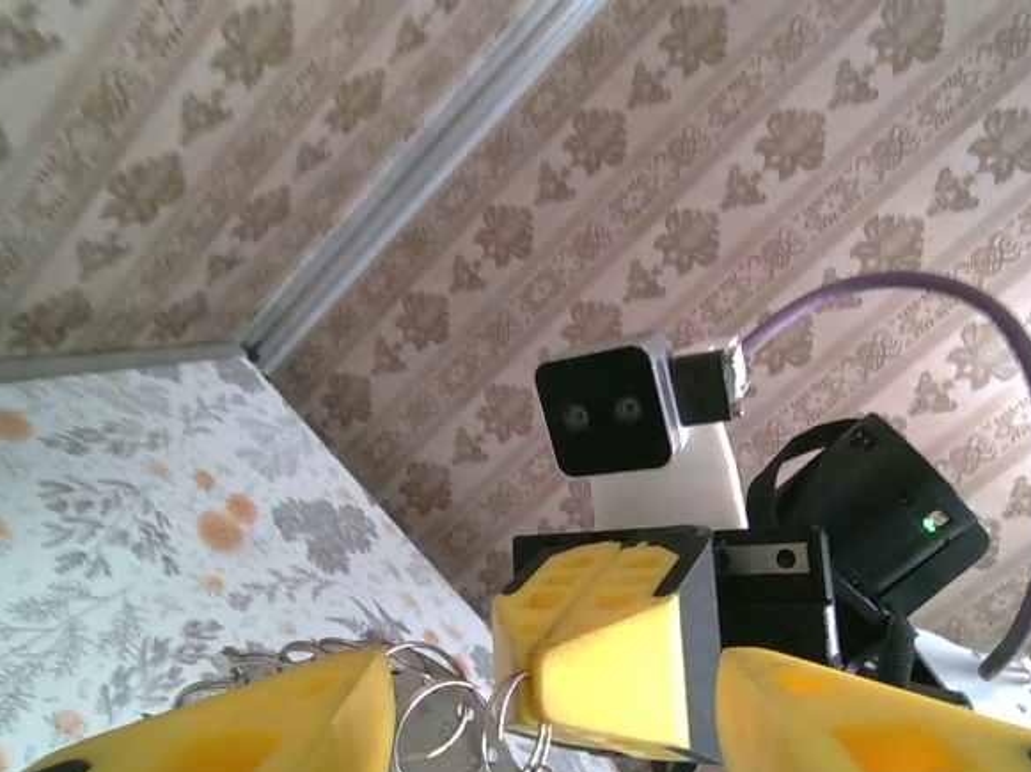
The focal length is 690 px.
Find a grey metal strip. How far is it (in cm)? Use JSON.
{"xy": [485, 96], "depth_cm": 71.3}
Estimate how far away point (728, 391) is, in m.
0.216
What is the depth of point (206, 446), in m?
0.608
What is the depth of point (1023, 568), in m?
0.698
